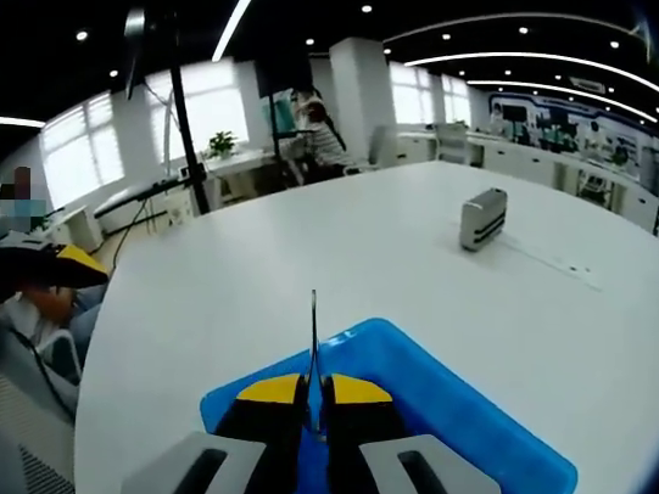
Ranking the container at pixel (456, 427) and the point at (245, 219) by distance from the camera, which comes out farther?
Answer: The point at (245, 219).
